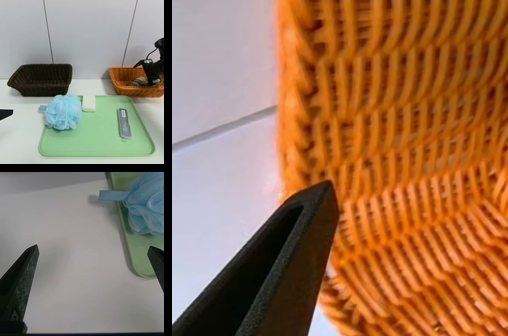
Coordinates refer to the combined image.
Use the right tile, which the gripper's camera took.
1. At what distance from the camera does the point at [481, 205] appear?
243 mm
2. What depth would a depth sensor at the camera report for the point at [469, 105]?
207 mm
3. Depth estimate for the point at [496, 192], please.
240 mm
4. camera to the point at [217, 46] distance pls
178 mm
